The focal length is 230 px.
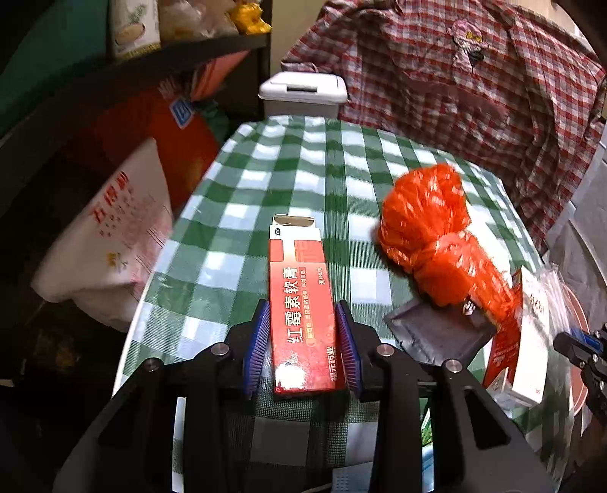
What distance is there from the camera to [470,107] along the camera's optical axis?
1.346 ft

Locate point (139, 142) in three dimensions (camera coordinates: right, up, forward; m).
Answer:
(-0.242, 0.154, 0.254)

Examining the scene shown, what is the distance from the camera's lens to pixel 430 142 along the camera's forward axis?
58.0 cm

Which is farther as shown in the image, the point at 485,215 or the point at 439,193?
the point at 485,215

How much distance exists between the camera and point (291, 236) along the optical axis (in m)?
0.15

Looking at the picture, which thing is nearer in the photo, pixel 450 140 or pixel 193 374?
pixel 193 374

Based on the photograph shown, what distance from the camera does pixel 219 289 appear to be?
16.1 cm

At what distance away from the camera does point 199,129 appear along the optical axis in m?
0.40

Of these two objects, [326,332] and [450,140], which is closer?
[326,332]

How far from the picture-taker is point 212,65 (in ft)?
0.96

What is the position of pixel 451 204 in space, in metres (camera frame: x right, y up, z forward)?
(0.110, 0.032, 0.148)

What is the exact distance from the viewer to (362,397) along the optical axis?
6.5 centimetres

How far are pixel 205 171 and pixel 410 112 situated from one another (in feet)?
1.91

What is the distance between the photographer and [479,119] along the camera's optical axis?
1.348ft

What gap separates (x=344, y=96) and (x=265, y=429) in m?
0.55

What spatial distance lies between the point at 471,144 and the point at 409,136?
8.04 inches

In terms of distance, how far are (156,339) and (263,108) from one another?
0.51 meters

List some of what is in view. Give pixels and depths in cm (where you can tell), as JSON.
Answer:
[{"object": "red plaid shirt", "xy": [474, 83]}, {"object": "white lidded waste bin", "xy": [304, 95], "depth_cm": 41.3}]
